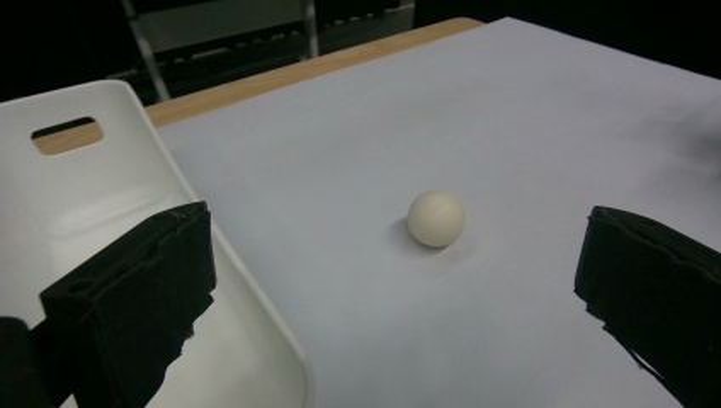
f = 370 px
### Check if the spot at x=11, y=260 is closer to camera than the tray at x=102, y=179. Reply YES or NO.
YES

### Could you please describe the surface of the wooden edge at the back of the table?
Light brown wood, mostly plain

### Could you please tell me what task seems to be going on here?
The gripper seems to be about to pick up a ball, perhaps to put it in the tray.

### What is the depth separation between the ball at x=436, y=220 and the spot at x=303, y=84, the farther of the two in millimetres?
214 millimetres

### Would the spot at x=458, y=254 be more than 170 millimetres from the camera in this shot? Reply YES or NO.
YES

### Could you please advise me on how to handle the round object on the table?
Close the gripper gently and evenly around its middle so that it doesn't roll away.

